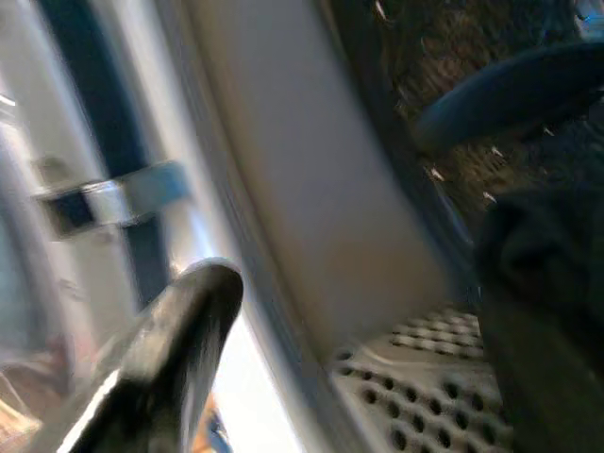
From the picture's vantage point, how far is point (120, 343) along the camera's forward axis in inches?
2.50

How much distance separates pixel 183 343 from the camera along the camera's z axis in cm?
6.6

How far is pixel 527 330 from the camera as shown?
0.08 metres

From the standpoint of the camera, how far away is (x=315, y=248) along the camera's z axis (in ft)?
0.52

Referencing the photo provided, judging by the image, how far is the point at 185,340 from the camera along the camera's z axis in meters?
0.07

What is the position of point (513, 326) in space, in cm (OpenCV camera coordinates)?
(4.5, 2.2, 8.1)

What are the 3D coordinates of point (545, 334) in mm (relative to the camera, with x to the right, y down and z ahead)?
(48, 22, 74)

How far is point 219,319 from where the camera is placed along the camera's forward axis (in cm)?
8.1

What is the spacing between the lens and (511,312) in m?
0.08

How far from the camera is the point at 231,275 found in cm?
9.4

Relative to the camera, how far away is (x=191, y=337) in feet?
0.22
